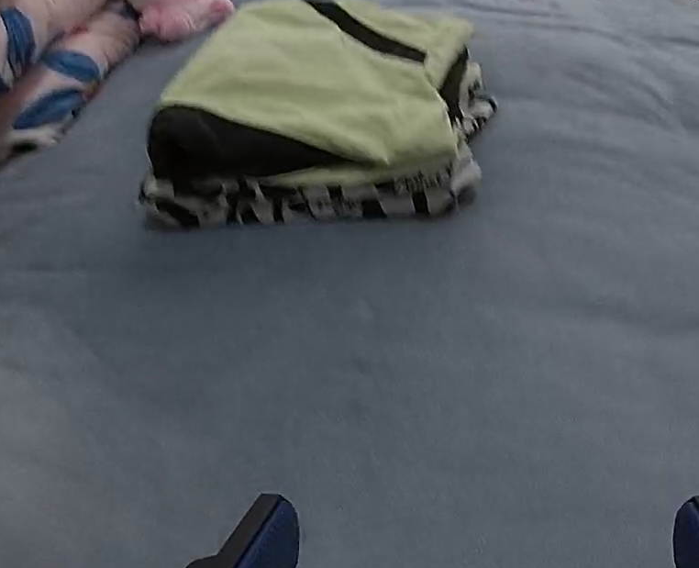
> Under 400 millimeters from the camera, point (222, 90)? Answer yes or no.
No.
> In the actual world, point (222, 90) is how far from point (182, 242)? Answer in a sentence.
In the real scene, point (222, 90) and point (182, 242) are separated by 142 millimeters, point to point.
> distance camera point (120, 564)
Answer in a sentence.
The scene depth at point (120, 564) is 271 millimeters.
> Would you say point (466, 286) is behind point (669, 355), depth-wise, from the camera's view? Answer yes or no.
Yes.
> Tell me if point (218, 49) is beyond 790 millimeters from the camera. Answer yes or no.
No.
